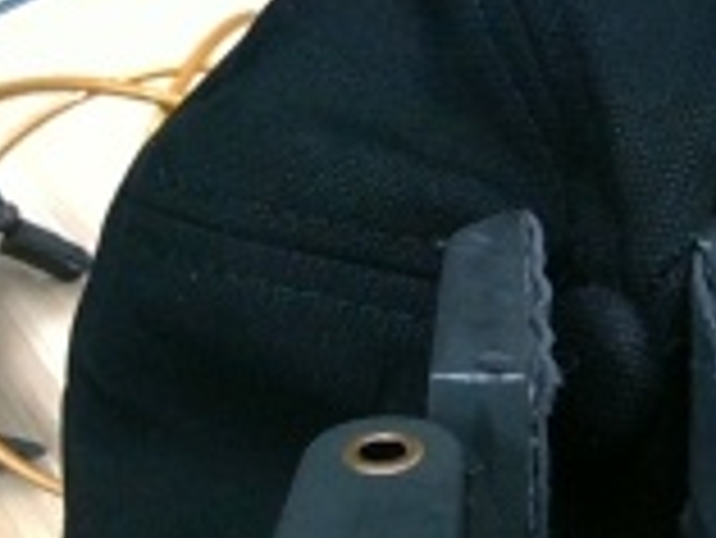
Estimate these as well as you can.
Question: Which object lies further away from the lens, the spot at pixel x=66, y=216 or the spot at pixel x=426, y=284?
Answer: the spot at pixel x=66, y=216

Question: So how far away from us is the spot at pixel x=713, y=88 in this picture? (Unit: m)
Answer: The spot at pixel x=713, y=88 sits about 0.11 m away.

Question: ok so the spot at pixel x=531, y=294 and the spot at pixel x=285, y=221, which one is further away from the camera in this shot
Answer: The spot at pixel x=285, y=221 is further.

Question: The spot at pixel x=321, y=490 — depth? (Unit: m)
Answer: It's 0.07 m away.

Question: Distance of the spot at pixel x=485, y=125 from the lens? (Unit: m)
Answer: Somewhere near 0.12 m.

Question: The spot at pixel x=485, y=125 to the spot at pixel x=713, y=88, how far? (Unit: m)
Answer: Looks like 0.03 m.

